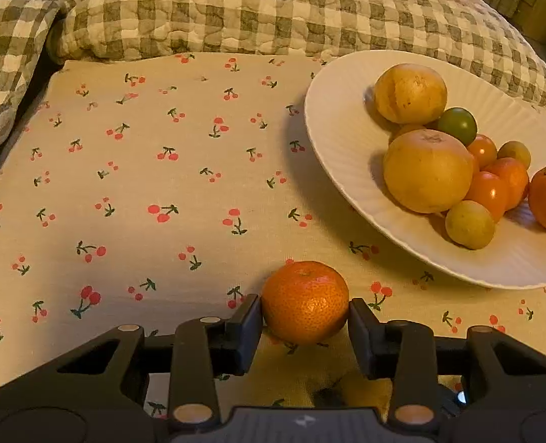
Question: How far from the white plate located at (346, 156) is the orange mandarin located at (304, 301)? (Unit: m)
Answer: roughly 0.102 m

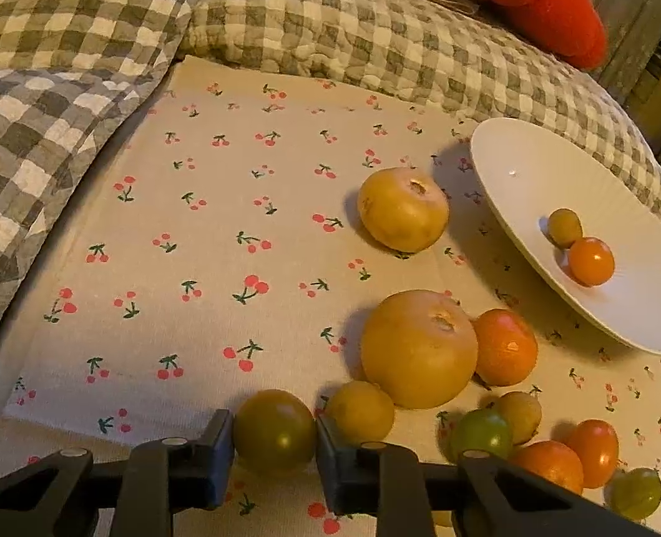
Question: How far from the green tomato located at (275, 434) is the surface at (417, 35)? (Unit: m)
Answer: roughly 0.355 m

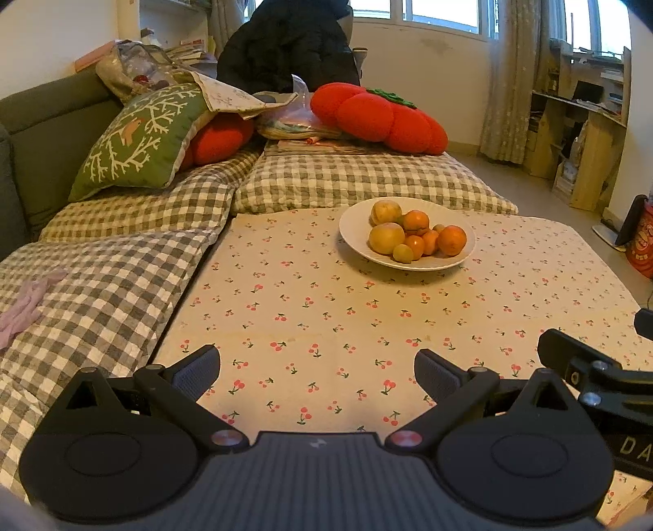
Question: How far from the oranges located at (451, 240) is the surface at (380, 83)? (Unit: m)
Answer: roughly 2.257 m

